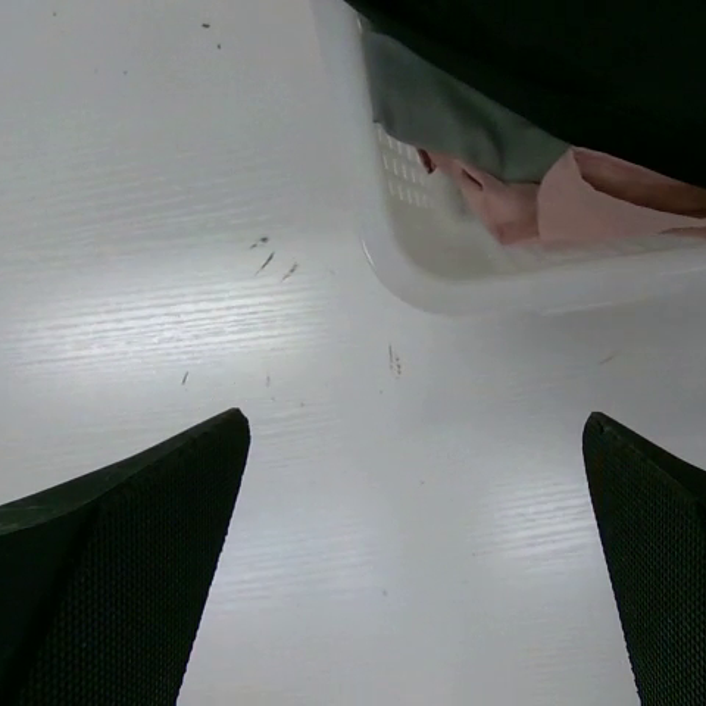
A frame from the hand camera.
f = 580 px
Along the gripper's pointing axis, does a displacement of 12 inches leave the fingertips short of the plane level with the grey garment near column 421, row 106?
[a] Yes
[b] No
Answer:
[b]
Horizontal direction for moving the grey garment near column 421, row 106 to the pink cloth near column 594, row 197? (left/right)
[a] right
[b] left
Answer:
[a]
